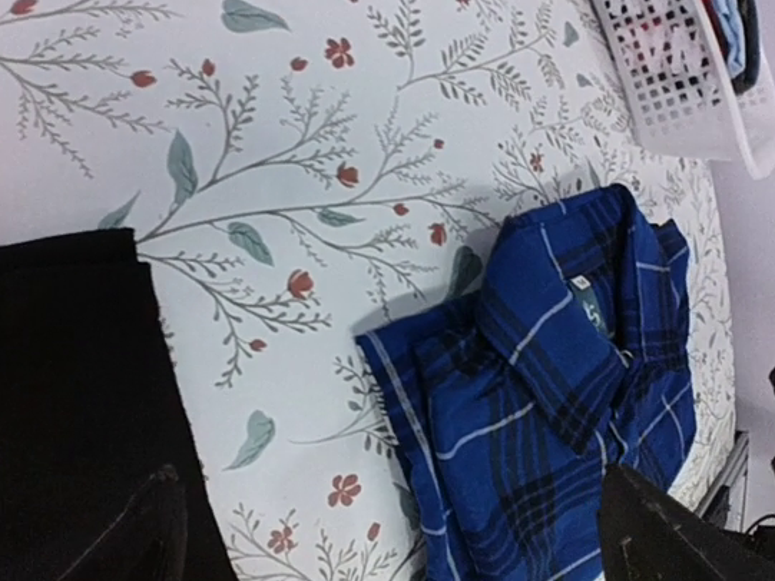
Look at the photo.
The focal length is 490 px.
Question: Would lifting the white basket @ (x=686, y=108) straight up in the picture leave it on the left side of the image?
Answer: no

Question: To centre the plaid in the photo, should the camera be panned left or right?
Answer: right

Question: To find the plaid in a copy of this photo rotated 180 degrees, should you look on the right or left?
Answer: left

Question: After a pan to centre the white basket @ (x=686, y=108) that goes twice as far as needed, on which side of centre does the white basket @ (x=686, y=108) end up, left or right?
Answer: left

